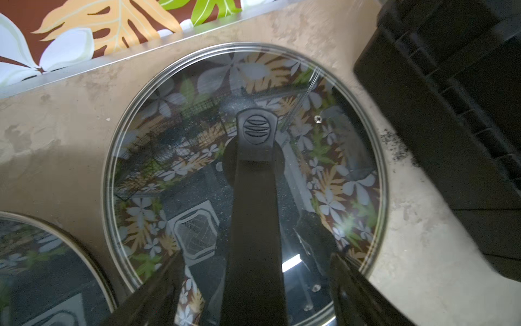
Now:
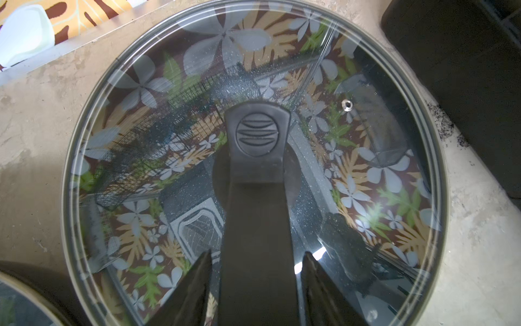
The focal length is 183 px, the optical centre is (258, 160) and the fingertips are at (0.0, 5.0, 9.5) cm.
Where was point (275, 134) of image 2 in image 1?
[267, 130]
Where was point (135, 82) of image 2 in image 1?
[156, 95]
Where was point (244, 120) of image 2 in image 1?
[248, 119]
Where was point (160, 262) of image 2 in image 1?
[158, 252]
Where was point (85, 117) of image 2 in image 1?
[127, 114]
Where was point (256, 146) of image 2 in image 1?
[256, 137]
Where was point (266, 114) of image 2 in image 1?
[263, 116]
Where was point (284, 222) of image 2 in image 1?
[271, 186]
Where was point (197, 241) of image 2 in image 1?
[190, 237]
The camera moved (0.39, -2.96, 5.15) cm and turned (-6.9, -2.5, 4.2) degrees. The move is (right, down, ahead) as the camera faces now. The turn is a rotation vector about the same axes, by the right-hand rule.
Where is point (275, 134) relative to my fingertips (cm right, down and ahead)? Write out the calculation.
Same point in image 1: (267, 130)
Lens distortion: small
With the camera's turn undone = (267, 130) rotated by (6.9, 2.5, -4.2) degrees = (272, 106)
Shift in y = 106 - 134 = -28 px
Pixels from centre = 106 - 160 = -54 px
Depth = (focal length * move down - pixels from centre * move ahead) / shift = (183 * (-2.96) - (-54) * 5.15) / (-28) = (-541.68 - (-278.1)) / (-28) = -263.58 / (-28) = 9.4 cm
Right of the camera = (x - centre x) * depth / focal length = (275 - 258) * 9.4 / 183 = 0.9 cm
Down from the camera = (y - centre y) * depth / focal length = (134 - 160) * 9.4 / 183 = -1.3 cm
Offset = (right, down, depth) - fingertips = (0.9, -1.3, 9.4) - (0.0, 5.0, 9.5) = (0.9, -6.3, -0.1) cm
If I closed now, would that point be between the fingertips? no
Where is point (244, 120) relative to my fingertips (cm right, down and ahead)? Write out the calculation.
Same point in image 1: (248, 119)
Lens distortion: small
With the camera's turn undone = (248, 119) rotated by (6.9, 2.5, -4.2) degrees = (252, 96)
Shift in y = 96 - 120 = -24 px
Pixels from centre = 96 - 160 = -64 px
Depth = (focal length * move down - pixels from centre * move ahead) / shift = (183 * (-2.96) - (-64) * 5.15) / (-24) = (-541.68 - (-329.6)) / (-24) = -212.08 / (-24) = 8.8 cm
Right of the camera = (x - centre x) * depth / focal length = (244 - 258) * 8.8 / 183 = -0.7 cm
Down from the camera = (y - centre y) * depth / focal length = (120 - 160) * 8.8 / 183 = -1.9 cm
Offset = (right, down, depth) - fingertips = (-0.7, -1.9, 8.8) - (0.0, 5.0, 9.5) = (-0.7, -6.9, -0.7) cm
If I closed now, would that point be between the fingertips? no
